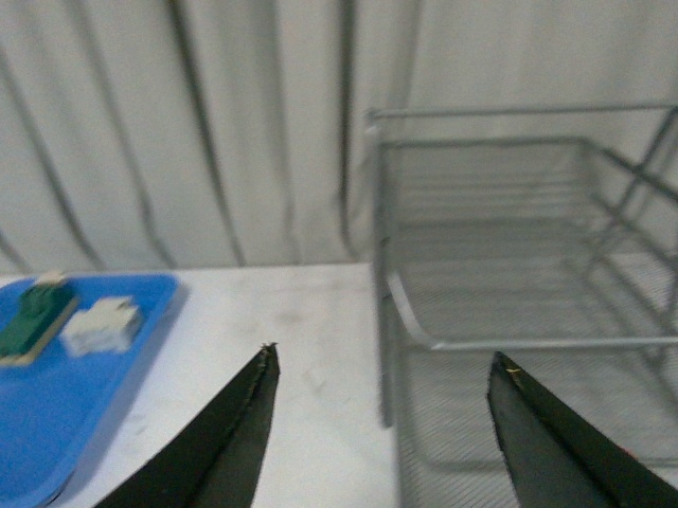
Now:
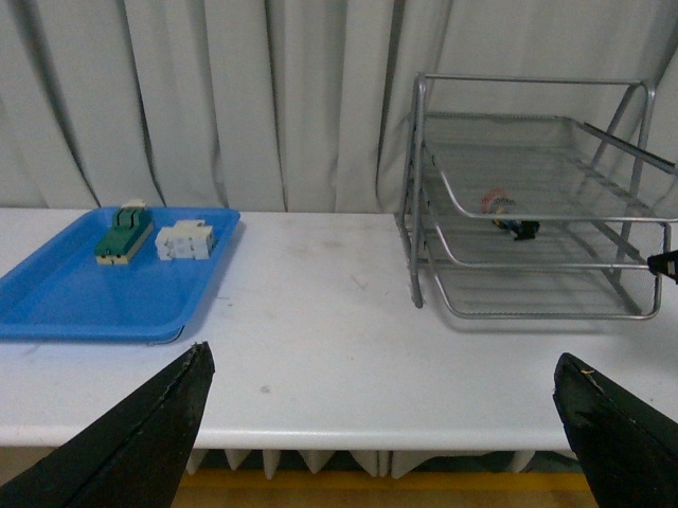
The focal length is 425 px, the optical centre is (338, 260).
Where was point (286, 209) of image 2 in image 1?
[241, 263]
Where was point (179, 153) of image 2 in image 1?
[100, 213]
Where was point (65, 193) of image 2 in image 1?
out of view
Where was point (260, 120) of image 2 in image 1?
[189, 169]
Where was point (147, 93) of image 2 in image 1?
[47, 146]
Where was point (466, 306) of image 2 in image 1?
[451, 422]
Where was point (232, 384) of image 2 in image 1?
out of view
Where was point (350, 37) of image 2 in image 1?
[286, 62]
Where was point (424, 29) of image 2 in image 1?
[383, 44]
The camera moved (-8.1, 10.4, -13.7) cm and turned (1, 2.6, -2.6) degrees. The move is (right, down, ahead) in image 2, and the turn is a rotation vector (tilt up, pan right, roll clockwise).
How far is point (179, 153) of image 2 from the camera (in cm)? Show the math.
Same point in image 1: (100, 213)
Lens distortion: small
Without the rotation = (100, 213) rotated by (-1, -2.6, 2.6) degrees = (77, 208)
Parallax in x = 77 - 179 = -102 px
Pixels from centre = 77 - 338 = -261 px
Depth = (focal length * move right - pixels from centre * move ahead) / parallax = (425 * (-8.1) - (-261) * (-13.7)) / (-102) = (-3442.5 - 3575.7) / (-102) = -7018.2 / (-102) = 68.8 cm
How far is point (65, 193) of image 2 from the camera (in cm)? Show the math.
Same point in image 1: out of view, so can't triangulate
Estimated depth ~ 71.7 cm
